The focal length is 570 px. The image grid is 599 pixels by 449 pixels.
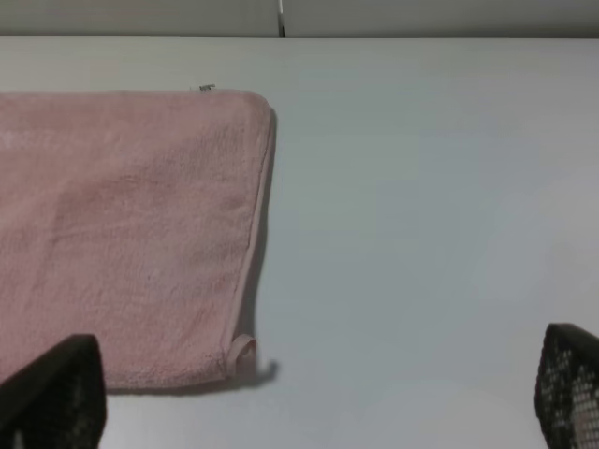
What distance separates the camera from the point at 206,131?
21.41 inches

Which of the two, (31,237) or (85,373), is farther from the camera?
(31,237)

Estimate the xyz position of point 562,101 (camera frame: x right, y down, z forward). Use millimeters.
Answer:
(260, -124, 574)

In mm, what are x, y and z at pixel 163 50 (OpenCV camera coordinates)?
(-157, -199, 650)

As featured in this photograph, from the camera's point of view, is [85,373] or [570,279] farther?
[570,279]

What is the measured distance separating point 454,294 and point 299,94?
0.28m

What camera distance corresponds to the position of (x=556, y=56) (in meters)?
0.62

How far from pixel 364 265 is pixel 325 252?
0.03m

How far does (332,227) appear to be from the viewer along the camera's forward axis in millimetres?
474

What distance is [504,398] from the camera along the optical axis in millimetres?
376

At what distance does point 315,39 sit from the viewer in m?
0.66

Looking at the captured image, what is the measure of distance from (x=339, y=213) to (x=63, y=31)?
0.42m

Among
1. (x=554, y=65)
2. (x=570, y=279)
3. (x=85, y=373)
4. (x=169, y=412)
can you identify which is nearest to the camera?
(x=85, y=373)

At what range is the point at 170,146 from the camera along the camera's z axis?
532 mm

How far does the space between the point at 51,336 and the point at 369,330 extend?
0.741 feet

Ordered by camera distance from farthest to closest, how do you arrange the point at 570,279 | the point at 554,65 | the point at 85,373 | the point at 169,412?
1. the point at 554,65
2. the point at 570,279
3. the point at 169,412
4. the point at 85,373

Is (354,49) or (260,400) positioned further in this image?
(354,49)

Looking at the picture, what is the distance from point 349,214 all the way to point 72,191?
0.24 meters

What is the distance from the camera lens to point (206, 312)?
0.41 meters

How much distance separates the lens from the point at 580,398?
3.77 inches

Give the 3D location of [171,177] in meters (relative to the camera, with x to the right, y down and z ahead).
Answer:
(-0.116, -0.043, 0.510)

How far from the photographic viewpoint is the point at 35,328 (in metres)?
0.41

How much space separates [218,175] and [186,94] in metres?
0.12
